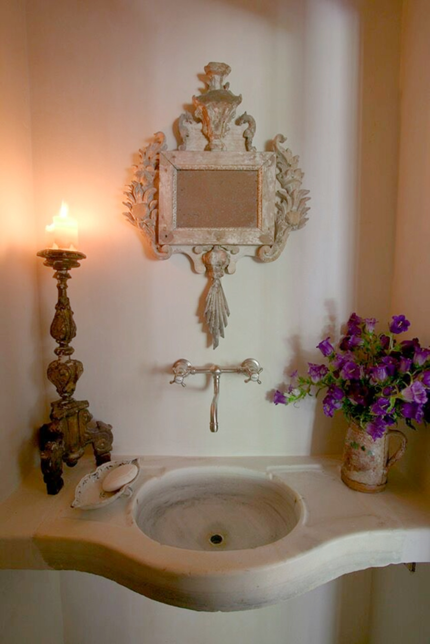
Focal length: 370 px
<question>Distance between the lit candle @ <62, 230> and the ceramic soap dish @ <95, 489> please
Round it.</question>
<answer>Approximately 59 centimetres</answer>
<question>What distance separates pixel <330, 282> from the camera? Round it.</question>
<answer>Approximately 99 centimetres</answer>
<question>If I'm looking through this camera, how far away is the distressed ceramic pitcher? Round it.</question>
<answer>Approximately 85 centimetres</answer>
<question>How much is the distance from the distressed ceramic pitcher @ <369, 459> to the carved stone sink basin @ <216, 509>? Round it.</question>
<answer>Approximately 39 centimetres</answer>
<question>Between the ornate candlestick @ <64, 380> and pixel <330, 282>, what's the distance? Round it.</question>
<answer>Approximately 72 centimetres</answer>
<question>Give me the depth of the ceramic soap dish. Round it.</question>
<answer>Approximately 84 centimetres</answer>
